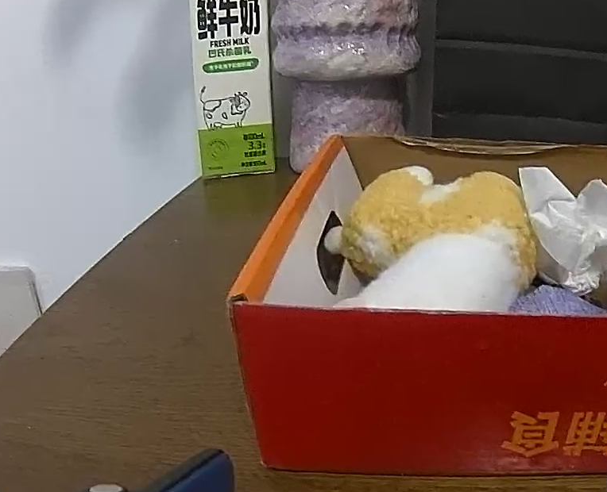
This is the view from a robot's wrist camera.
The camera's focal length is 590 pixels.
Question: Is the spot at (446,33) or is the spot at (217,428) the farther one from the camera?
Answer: The spot at (446,33)

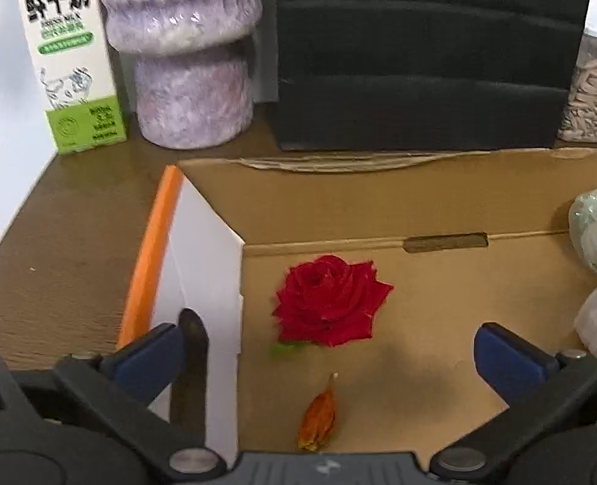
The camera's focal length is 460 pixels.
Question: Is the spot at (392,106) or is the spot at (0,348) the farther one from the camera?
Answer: The spot at (392,106)

